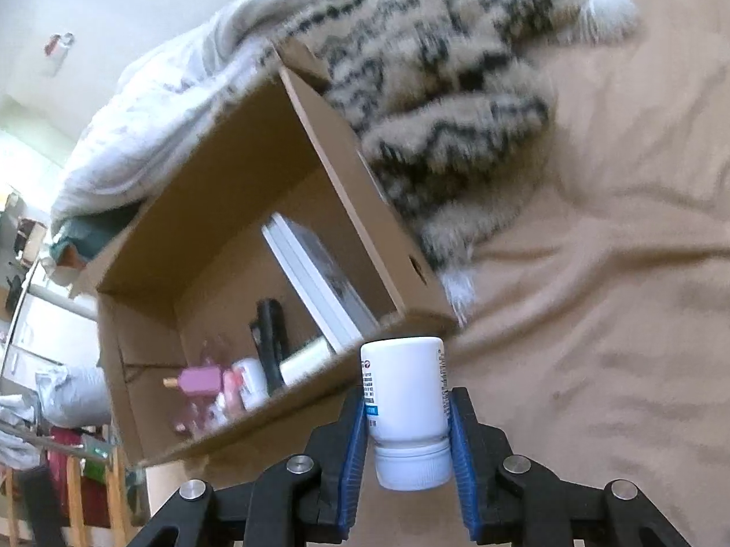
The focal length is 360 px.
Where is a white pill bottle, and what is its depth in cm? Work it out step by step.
Position in the image: (406, 405)
Endpoints: (366, 418), (448, 411)
Apparent size = sqrt((448 - 366)^2 + (418 - 411)^2) = 82 px
Actual size ≈ 2.5 cm
Distance = focal length * actual size / apparent size = 360 * 2.5 / 82 = 11.0 cm
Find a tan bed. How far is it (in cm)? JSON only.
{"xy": [672, 283], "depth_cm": 15.5}
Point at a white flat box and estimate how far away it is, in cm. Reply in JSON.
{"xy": [319, 278], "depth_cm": 21.7}
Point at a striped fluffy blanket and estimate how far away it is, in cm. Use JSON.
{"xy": [447, 98], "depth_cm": 21.8}
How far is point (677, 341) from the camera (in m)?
0.147
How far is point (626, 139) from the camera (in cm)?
19.4
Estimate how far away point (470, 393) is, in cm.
19.8
